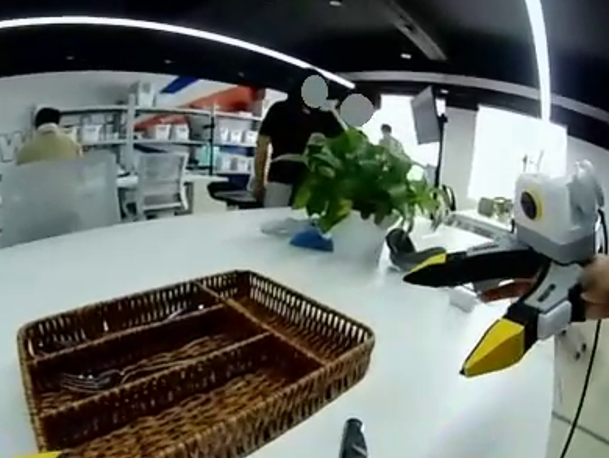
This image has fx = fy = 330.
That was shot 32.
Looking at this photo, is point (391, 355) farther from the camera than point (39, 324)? yes
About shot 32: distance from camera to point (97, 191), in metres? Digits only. 1.01
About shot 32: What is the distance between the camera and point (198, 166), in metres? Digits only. 4.13
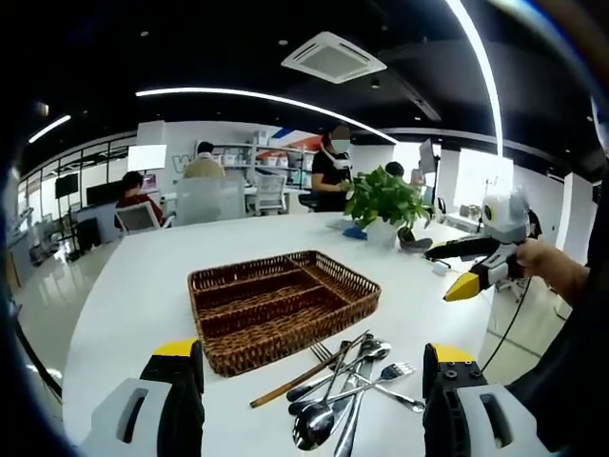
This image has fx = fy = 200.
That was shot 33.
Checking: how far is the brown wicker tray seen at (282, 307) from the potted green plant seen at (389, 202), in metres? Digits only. 0.58
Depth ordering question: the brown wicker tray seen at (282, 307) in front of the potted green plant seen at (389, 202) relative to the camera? yes
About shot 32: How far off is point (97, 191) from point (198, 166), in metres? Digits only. 3.26
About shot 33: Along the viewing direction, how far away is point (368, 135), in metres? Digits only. 5.45
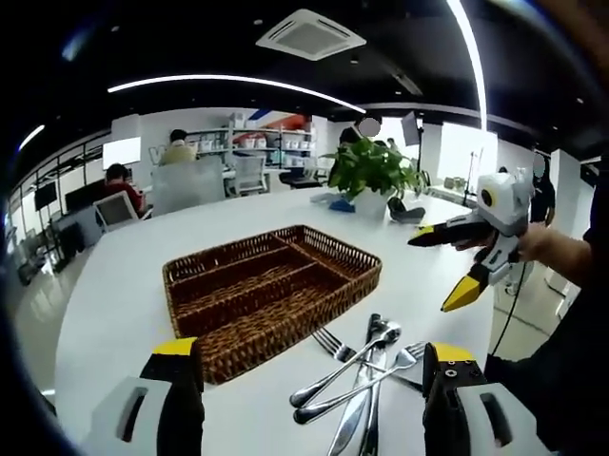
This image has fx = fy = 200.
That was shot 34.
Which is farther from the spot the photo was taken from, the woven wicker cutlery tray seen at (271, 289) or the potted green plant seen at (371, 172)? potted green plant
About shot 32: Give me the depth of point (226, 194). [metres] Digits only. 2.18
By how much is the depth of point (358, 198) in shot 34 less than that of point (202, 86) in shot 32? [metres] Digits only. 3.75
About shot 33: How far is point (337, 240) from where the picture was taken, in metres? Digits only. 0.85
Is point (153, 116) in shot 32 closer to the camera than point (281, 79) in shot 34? no
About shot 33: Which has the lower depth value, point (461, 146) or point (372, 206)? point (372, 206)
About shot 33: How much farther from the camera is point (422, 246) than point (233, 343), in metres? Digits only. 0.45
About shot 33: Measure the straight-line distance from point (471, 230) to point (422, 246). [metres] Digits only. 3.05
